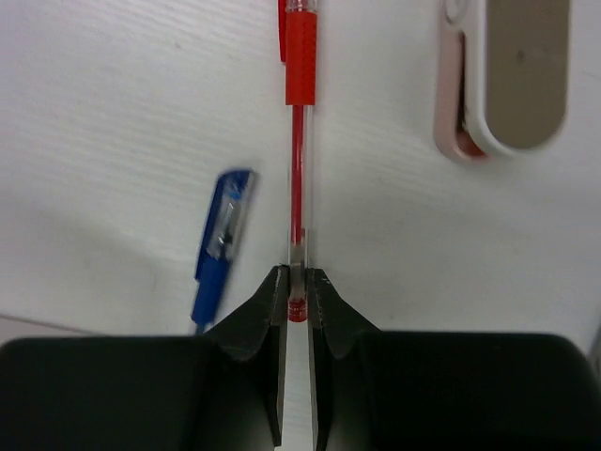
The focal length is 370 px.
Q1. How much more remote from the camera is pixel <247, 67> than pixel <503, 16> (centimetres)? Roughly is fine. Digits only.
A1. 3

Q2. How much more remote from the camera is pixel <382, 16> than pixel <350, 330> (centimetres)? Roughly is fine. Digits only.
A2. 5

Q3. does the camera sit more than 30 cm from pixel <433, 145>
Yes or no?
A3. No.

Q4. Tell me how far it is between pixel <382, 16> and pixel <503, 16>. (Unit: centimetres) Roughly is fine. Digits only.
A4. 4

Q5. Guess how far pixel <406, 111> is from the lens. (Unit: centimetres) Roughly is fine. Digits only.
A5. 14

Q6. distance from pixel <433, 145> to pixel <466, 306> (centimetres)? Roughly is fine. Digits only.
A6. 7

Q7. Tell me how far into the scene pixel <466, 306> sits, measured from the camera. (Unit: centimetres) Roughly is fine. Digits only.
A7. 16

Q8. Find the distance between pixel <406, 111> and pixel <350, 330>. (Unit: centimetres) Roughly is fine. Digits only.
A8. 9

